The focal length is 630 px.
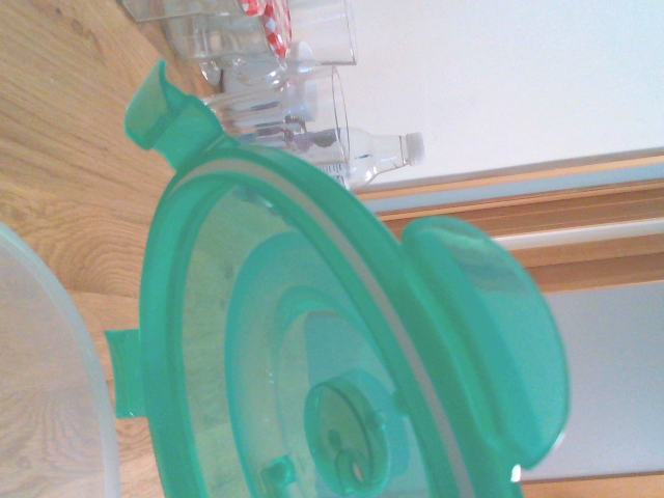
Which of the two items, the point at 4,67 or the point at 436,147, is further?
the point at 436,147

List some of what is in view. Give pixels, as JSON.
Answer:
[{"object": "lid", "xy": [312, 353]}, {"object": "bottle", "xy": [353, 150]}]

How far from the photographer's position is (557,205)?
1.95 meters

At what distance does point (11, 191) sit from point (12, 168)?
12 millimetres

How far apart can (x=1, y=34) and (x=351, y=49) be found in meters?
0.34

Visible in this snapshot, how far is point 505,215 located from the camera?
1954mm

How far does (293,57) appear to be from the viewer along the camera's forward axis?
582mm

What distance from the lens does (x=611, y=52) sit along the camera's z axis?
2.823ft

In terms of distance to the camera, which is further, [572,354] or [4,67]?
[572,354]

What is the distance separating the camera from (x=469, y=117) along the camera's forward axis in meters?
0.98

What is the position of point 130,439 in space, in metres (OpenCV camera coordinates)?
(-0.130, 0.125, 0.406)

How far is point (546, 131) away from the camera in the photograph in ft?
3.31

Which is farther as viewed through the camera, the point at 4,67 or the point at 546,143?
the point at 546,143

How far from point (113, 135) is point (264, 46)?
0.536ft

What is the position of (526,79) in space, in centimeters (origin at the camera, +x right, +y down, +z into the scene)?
(27.6, -23.5, 90.7)

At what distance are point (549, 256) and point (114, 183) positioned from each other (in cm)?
189.4

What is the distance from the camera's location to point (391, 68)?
2.909ft

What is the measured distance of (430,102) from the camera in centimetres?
94.6
